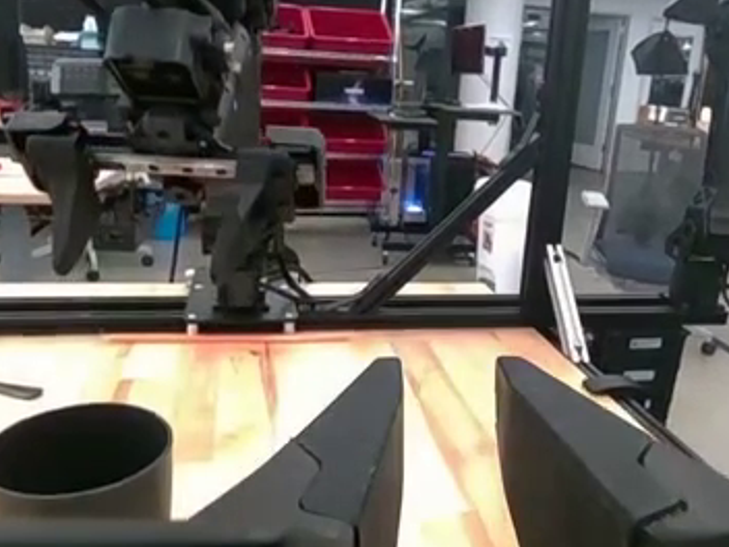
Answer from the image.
- For alignment with the cup at (71, 467), how much vertical motion in the tool frame does the gripper need, in cm? Use signs: + is down.
= 14
- The cup at (71, 467): how far in front of the fingers, along the direction the hand points, in cm?
= 17
- lateral offset of the cup at (71, 467) from the gripper fingers, in cm? Use signs: + is left.
= 16
